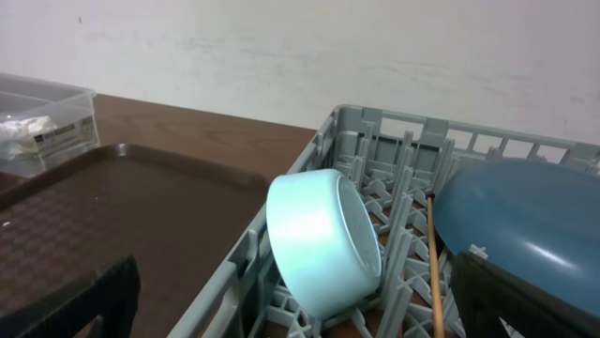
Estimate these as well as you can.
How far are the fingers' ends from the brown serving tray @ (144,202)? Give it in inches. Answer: The fingertips are 13.8 inches from the brown serving tray @ (144,202).
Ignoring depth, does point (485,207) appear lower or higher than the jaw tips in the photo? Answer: In the photo, point (485,207) appears higher than the jaw tips.
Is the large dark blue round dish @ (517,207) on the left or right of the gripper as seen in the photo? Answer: That's right.
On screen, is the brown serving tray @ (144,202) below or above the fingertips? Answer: In the picture, the brown serving tray @ (144,202) is above the fingertips.
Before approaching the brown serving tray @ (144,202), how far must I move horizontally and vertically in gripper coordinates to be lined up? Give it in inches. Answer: The alignment correction needed for the brown serving tray @ (144,202) in gripper coordinates is 7.7 inches left and 5.1 inches down.
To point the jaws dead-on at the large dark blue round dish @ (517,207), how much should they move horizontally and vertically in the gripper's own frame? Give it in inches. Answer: To center the large dark blue round dish @ (517,207) on the tool axis, the gripper moves 7.3 inches right and 2.5 inches down.
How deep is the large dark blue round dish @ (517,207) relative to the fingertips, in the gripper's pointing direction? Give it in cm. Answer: It's 14.7 centimeters.
